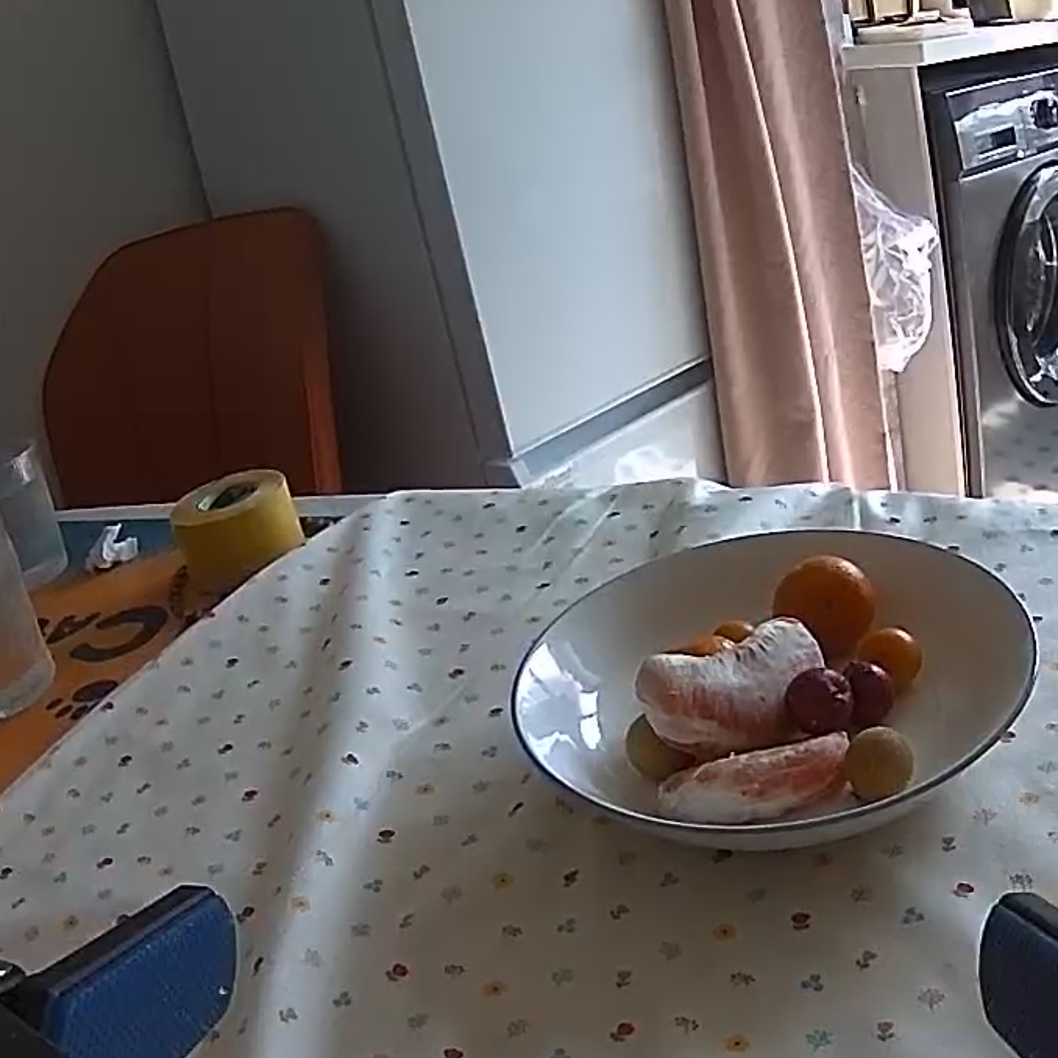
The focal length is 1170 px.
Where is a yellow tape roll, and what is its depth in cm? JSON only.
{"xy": [234, 528], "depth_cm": 69.6}
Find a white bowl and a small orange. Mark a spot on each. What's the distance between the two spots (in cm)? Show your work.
White bowl: at (979, 640), depth ~ 45.8 cm
Small orange: at (823, 592), depth ~ 48.7 cm
Gap across the image ~ 6.3 cm
Depth gap = 48.7 - 45.8 = 2.9 cm
Straight-line distance = sqrt(gap across the image**2 + depth gap**2) = sqrt(6.3**2 + 2.9**2) = 6.9 cm
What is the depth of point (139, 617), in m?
0.706
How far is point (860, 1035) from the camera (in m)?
0.332
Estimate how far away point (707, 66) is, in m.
1.248
